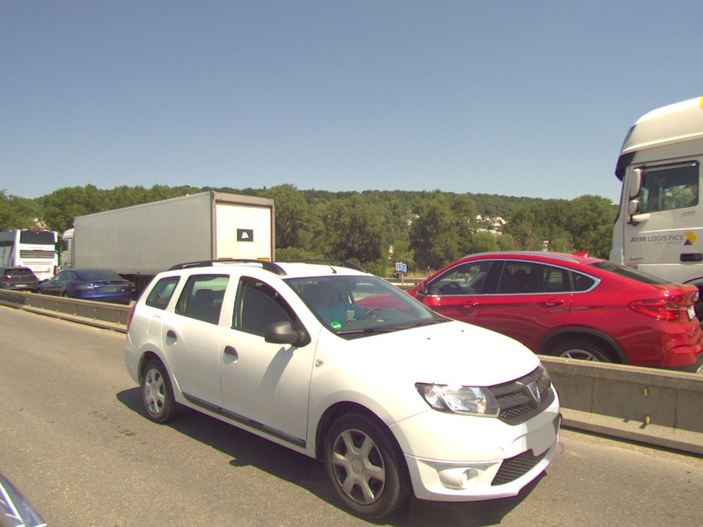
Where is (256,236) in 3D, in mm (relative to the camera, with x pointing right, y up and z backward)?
(-3385, 937, -16326)

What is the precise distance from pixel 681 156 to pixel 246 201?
1263 centimetres

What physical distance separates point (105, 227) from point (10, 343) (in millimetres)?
13340

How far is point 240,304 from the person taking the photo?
5.24m

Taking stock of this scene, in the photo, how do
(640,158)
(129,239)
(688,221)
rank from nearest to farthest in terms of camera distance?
(688,221), (640,158), (129,239)

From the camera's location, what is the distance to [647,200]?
6813mm

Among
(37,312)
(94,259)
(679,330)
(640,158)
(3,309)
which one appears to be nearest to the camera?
(679,330)

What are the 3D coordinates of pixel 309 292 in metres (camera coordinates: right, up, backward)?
(-0.47, -0.31, -5.12)

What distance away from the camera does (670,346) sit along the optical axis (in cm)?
413

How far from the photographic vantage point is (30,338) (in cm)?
1001

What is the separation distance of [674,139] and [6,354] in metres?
11.3

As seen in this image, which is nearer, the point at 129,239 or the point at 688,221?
the point at 688,221

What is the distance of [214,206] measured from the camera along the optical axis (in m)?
15.2

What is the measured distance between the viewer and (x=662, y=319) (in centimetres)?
421

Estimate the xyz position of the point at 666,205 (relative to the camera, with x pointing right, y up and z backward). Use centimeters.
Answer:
(462, 83, -658)

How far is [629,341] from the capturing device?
14.2 feet

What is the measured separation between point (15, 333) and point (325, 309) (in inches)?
374

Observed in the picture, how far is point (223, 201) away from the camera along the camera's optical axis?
15.1 meters

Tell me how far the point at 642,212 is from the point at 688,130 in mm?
1243

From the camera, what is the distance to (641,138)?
6992 millimetres

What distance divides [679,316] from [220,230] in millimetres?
13275

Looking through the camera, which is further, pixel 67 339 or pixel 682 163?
pixel 67 339

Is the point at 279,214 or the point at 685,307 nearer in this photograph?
the point at 685,307
